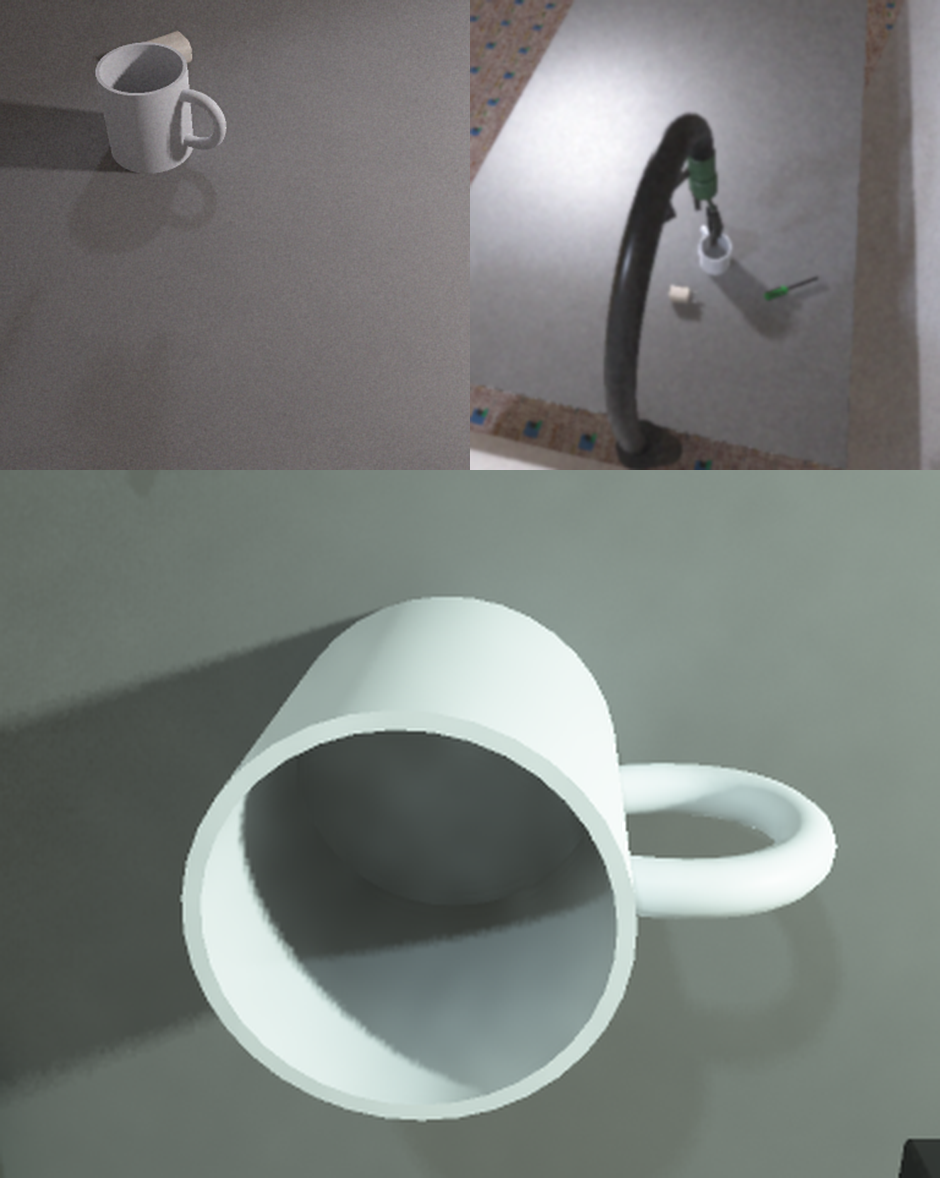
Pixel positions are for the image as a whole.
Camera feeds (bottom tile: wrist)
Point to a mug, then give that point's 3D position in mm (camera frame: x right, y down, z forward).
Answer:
(454, 866), at (-3, 9, 269)

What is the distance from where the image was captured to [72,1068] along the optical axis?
301 millimetres

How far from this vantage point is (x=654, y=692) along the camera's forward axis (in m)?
0.255

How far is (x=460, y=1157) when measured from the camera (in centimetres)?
30.3

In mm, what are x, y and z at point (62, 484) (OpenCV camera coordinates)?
(-82, -68, 247)

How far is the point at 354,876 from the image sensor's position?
0.269 meters

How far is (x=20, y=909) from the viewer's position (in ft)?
0.936

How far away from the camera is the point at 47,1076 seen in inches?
11.92

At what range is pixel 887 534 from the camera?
239 mm

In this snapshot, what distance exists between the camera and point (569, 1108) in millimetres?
296
